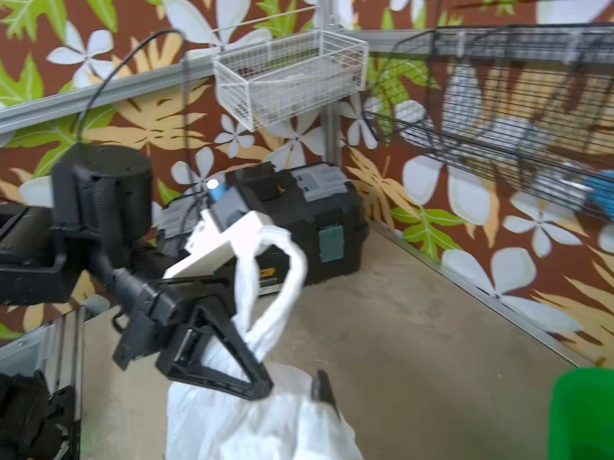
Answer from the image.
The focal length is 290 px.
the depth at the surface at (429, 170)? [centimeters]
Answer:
62.6 cm
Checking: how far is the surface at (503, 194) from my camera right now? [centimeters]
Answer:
52.9 cm
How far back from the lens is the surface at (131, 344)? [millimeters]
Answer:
189 mm
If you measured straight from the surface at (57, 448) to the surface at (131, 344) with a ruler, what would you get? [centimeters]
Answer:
40.3 cm
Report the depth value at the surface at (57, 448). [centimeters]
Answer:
39.1 cm
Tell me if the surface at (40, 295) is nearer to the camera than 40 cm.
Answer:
Yes
